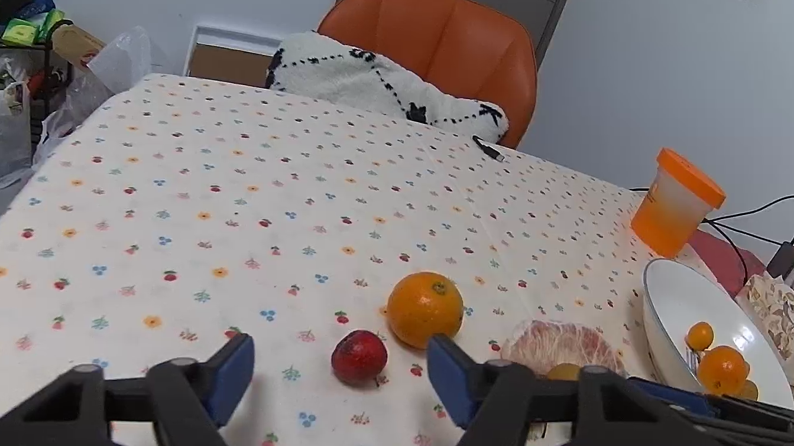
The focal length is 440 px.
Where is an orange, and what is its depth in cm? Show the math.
Position in the image: (424, 306)
Endpoints: (388, 323), (459, 293)
Span in pixels = √((459 - 388)² + (323 - 293)²) = 77 px
True span ≈ 3.7 cm
Depth = focal length · true span / span in pixels = 440 · 3.7 / 77 = 21.1 cm
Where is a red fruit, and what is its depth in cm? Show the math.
Position in the image: (358, 356)
Endpoints: (338, 378), (379, 338)
Span in pixels = √((379 - 338)² + (378 - 338)²) = 57 px
True span ≈ 2.5 cm
Depth = focal length · true span / span in pixels = 440 · 2.5 / 57 = 19.3 cm
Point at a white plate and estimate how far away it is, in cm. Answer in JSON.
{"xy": [680, 298], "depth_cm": 30.8}
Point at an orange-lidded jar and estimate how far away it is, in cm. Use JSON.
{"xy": [683, 194], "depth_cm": 38.1}
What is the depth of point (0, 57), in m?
1.197
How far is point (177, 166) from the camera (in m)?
0.285
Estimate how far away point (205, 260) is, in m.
0.223
